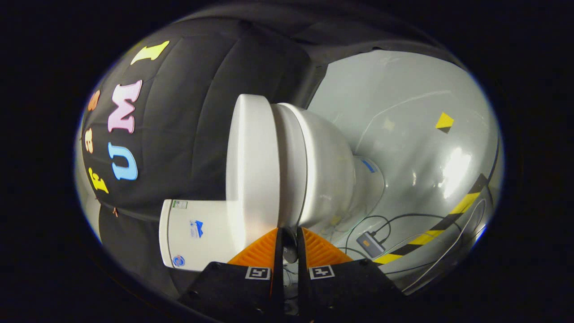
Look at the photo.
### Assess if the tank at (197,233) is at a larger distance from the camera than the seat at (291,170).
Yes.

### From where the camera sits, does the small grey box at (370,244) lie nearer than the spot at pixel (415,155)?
No.

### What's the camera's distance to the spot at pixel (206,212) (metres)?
0.431m.

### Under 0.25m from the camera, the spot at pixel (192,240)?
No.

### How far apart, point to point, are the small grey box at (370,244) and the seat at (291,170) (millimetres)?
507mm.

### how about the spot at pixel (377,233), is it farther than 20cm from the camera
Yes.

